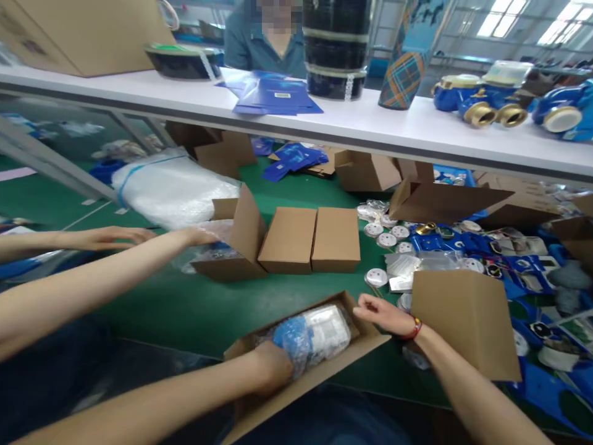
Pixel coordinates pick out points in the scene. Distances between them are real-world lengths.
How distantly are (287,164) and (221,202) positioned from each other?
19.84 inches

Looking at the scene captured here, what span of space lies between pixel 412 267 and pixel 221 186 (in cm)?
73.3

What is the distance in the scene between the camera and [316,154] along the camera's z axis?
35.71 inches

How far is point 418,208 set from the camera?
0.595 meters

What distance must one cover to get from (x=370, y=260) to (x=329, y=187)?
0.477 metres

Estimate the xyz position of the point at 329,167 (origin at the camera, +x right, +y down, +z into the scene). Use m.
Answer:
(0.158, -0.353, 0.900)

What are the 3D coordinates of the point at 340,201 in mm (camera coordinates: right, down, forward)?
(185, -119, 786)

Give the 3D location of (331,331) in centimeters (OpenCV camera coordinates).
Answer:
(7.2, 29.8, 38.8)

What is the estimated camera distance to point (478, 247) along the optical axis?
551 mm

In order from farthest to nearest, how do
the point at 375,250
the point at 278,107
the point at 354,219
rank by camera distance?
the point at 375,250 → the point at 354,219 → the point at 278,107

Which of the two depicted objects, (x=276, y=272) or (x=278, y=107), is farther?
(x=276, y=272)

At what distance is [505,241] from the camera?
0.510m

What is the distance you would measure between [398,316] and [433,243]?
0.397 m

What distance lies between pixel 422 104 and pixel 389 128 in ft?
0.694

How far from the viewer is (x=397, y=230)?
644 millimetres

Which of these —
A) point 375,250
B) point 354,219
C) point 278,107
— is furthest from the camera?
point 375,250

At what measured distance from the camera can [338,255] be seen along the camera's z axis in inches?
18.77

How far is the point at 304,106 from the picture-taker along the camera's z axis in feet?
1.056

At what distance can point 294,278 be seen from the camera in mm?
583

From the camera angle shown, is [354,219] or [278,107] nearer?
[278,107]

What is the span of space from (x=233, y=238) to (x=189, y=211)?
1.303ft

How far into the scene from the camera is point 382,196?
2.704 ft
